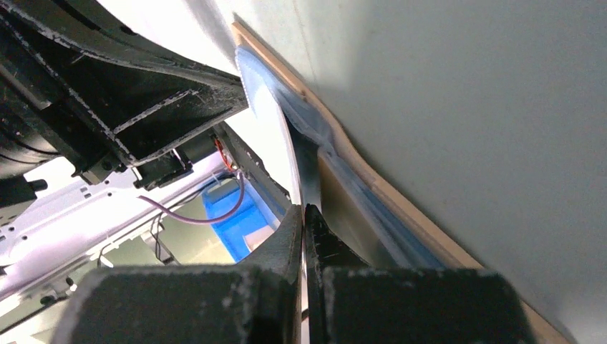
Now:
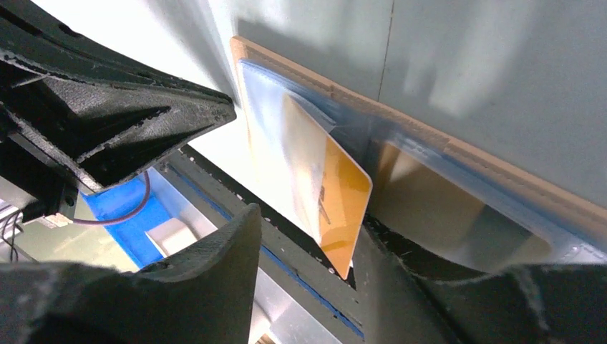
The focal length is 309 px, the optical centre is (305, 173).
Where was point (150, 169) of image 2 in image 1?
[245, 179]
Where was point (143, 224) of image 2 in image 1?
[243, 230]
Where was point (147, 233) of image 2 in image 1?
[244, 237]
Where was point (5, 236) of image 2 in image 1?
[152, 232]
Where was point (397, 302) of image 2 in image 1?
on the gripper
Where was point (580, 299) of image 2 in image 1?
on the gripper
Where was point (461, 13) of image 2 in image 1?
out of view
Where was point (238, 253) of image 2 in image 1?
on the gripper
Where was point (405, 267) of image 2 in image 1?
on the gripper
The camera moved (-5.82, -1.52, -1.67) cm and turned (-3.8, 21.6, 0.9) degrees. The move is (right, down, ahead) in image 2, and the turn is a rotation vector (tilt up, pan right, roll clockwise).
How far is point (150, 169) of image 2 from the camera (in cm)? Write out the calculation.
Same point in image 1: (245, 179)
Lens distortion: small
Corrected for the turn = (245, 179) rotated by (3.8, -21.6, -0.9) degrees = (107, 160)
Disparity in x = 107 - 150 = -43 px
Pixels from centre = 107 - 305 = -198 px
Depth = (focal length · move right - pixels from centre · move ahead) / disparity = (309 · (-5.82) - (-198) · (-1.67)) / (-43) = (-1798.38 - 330.66) / (-43) = -2129.04 / (-43) = 49.5 cm
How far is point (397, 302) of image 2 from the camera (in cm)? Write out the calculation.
Same point in image 1: it moves with the camera, so can't triangulate
Depth by eye ≈ 7.0 cm
